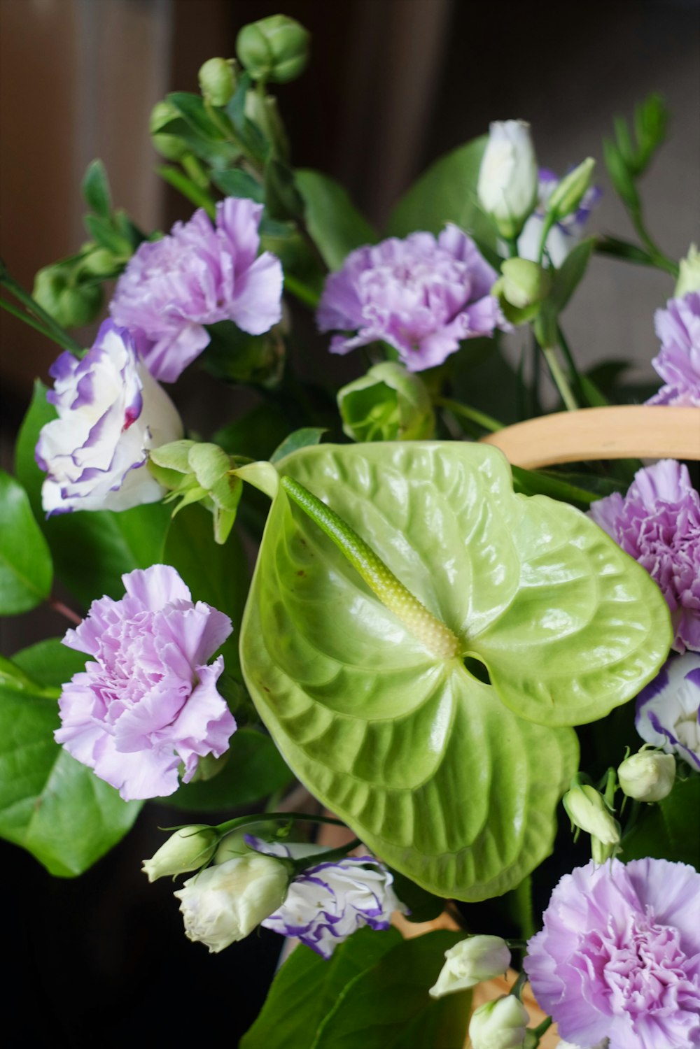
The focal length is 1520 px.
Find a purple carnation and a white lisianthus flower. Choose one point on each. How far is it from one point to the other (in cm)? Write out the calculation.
Purple carnation: pixel (147, 686), depth ≈ 39.4 cm
White lisianthus flower: pixel (103, 428), depth ≈ 43.5 cm
Difference in the image plane ≈ 7.2 cm
Depth difference = 43.5 - 39.4 = 4.1 cm
Distance = √(difference in the image plane² + depth difference²) = √(7.2² + 4.1²) = 8.3 cm
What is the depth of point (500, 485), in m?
0.41
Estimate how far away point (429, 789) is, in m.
0.41
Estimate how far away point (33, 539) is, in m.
0.49
